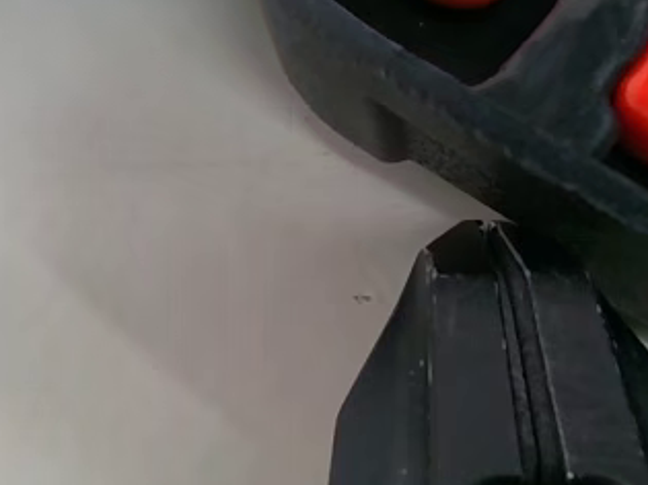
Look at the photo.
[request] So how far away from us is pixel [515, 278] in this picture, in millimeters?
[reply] approx. 79 mm
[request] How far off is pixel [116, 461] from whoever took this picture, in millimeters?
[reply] approx. 97 mm
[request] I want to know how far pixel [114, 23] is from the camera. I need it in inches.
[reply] approx. 4.7 in
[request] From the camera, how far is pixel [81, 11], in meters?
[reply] approx. 0.120 m
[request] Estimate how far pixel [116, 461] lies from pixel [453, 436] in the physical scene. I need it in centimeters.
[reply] approx. 5.1 cm
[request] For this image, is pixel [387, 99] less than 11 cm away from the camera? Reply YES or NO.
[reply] YES
